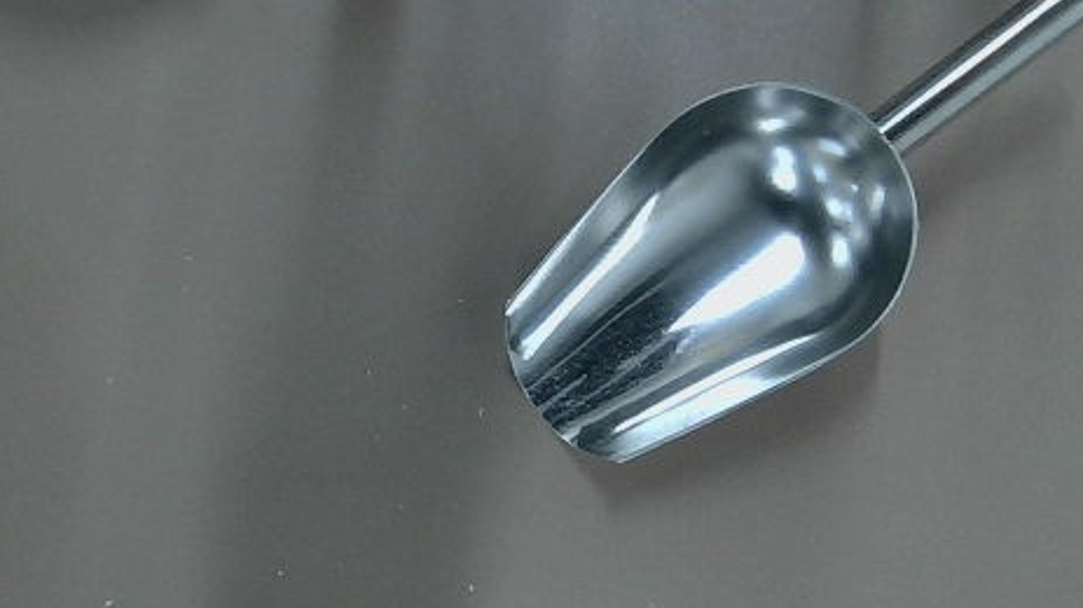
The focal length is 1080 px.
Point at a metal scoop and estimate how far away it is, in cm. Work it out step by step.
Location: (745, 251)
Opposite edges: (773, 84), (897, 296)
Apparent size = √((897 - 773)² + (296 - 84)²) = 246 px
Physical size ≈ 8.1 cm
Depth = focal length · physical size / apparent size = 1080 · 8.1 / 246 = 35.6 cm
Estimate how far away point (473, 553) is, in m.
0.391
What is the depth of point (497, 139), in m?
0.408
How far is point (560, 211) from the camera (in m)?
0.403
